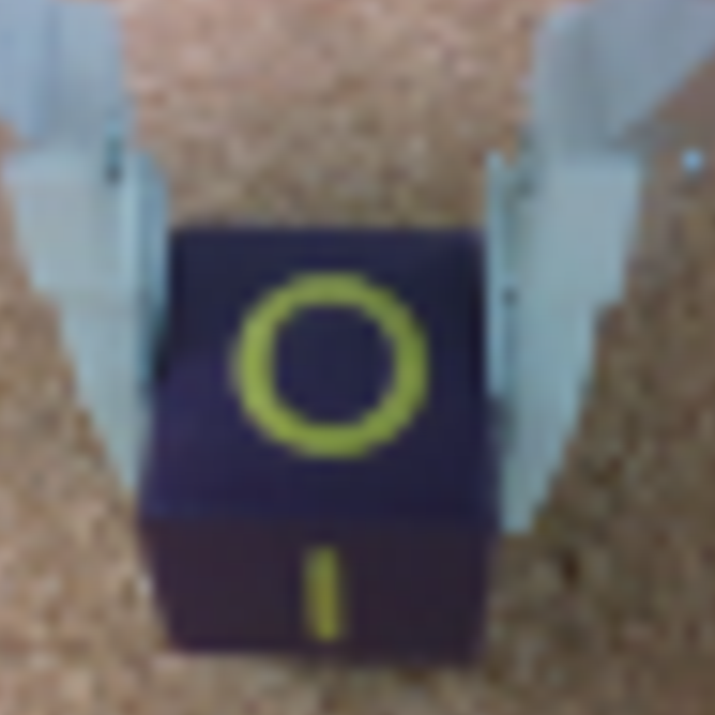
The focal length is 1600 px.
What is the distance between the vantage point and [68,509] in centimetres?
21.9

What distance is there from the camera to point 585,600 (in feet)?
0.670

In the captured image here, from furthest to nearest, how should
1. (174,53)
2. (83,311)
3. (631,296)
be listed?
(174,53) > (631,296) > (83,311)

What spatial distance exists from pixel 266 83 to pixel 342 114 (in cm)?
1.5

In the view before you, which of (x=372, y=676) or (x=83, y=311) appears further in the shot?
(x=372, y=676)

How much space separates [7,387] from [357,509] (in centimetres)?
8.5

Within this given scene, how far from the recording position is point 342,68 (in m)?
0.263

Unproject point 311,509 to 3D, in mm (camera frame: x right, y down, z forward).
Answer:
(-5, 16, 164)

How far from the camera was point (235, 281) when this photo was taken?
0.177 m

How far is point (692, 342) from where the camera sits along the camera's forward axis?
226 millimetres

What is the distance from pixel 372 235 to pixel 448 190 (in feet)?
0.229

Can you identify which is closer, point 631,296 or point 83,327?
point 83,327

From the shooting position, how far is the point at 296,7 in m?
0.272

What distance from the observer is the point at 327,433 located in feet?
0.550

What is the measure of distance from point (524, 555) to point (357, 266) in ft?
0.174

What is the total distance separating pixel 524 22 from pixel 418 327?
0.357 feet

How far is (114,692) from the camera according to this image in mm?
202

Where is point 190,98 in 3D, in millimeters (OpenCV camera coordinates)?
(-27, -42, 262)

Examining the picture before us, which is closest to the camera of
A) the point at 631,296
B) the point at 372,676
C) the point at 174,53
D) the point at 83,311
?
the point at 83,311

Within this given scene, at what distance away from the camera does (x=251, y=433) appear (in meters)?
0.168

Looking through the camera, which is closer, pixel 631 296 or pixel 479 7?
pixel 631 296

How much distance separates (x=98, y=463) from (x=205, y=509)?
6.1 cm

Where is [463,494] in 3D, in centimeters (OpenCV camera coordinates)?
(1.1, 1.4, 16.4)
